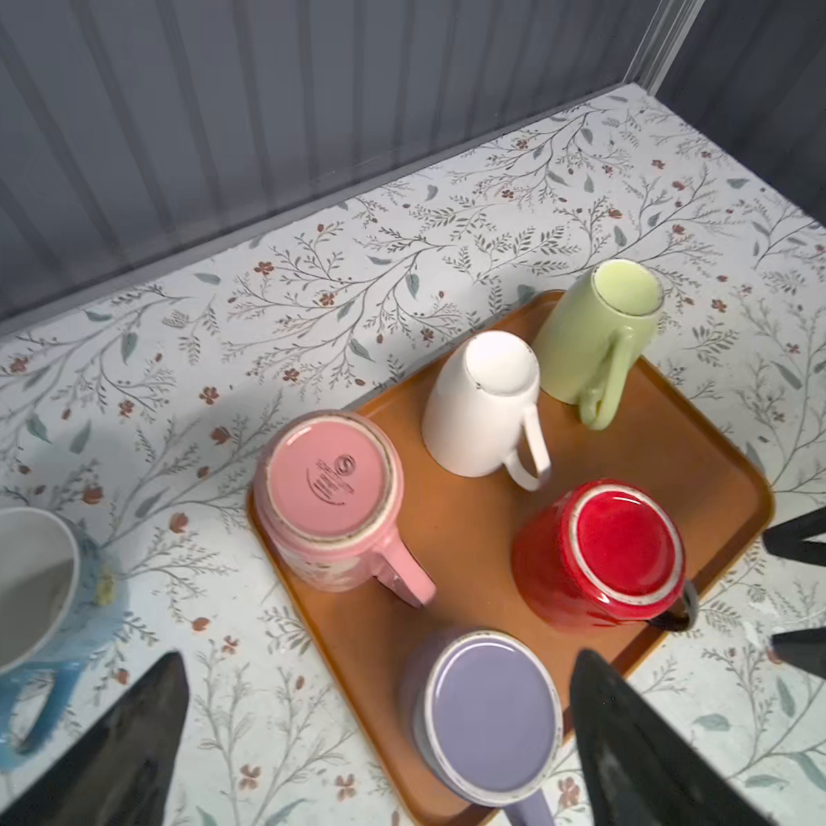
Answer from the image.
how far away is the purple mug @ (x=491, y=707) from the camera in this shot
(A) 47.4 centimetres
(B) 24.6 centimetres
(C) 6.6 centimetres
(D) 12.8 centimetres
B
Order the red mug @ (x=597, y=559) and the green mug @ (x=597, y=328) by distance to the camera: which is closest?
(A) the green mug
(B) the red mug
B
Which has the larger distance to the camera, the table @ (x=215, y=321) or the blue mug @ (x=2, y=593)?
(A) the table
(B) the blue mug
A
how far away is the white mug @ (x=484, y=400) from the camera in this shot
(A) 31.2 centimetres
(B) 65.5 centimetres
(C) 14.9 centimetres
A
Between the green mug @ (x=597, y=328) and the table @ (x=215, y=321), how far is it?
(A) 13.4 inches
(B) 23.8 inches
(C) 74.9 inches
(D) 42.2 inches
A
